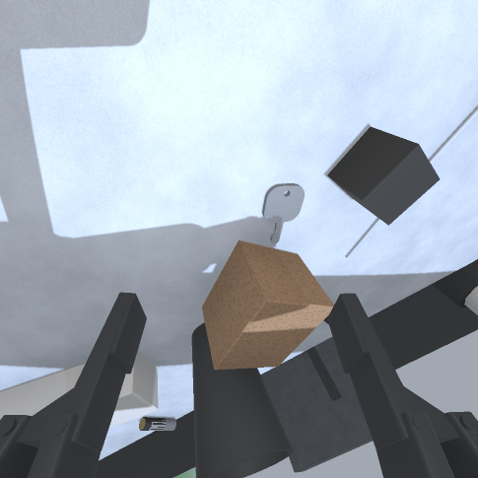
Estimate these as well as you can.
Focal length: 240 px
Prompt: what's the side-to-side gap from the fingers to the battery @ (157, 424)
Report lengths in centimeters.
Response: left 10.4 cm

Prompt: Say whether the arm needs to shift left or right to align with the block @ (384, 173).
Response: right

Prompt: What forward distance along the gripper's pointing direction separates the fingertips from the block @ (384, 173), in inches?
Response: 1.9 in

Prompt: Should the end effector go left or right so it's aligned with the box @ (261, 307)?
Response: right

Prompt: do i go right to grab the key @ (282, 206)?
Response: yes

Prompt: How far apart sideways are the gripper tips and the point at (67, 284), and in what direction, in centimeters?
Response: left 10.7 cm

